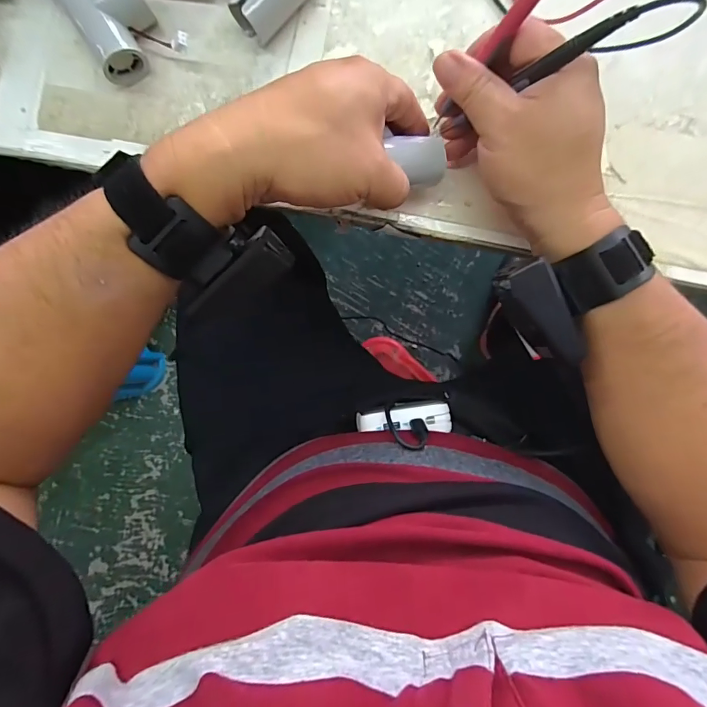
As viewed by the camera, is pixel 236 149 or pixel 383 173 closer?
pixel 236 149

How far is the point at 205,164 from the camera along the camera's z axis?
198 mm

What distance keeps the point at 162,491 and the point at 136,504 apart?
0.069m

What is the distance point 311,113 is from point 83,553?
1.284 metres

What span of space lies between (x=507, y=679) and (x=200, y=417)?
357mm

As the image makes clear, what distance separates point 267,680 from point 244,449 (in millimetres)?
299

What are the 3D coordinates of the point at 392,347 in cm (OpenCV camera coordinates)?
(9.3, -1.9, 100.1)

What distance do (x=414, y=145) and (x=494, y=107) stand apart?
0.055 m

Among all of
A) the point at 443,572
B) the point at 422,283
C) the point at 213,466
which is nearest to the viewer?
the point at 443,572

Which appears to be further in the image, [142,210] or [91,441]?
[91,441]

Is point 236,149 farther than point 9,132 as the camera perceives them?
No

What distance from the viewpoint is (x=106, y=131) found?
32.8 centimetres

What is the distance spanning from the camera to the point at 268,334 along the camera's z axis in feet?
1.607

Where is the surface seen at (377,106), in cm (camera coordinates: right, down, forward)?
(1.3, -13.2, 21.9)

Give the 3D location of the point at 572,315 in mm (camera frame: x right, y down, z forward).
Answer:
(134, -24, 258)

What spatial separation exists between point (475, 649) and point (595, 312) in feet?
0.629

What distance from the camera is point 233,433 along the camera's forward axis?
1.493ft

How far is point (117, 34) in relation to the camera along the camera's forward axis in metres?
0.300

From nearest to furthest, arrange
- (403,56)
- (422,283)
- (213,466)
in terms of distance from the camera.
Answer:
(403,56) → (213,466) → (422,283)

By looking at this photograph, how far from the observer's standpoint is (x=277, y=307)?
0.496 metres

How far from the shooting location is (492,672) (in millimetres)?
175

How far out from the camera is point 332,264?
3.462 ft

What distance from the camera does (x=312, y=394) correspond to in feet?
1.687
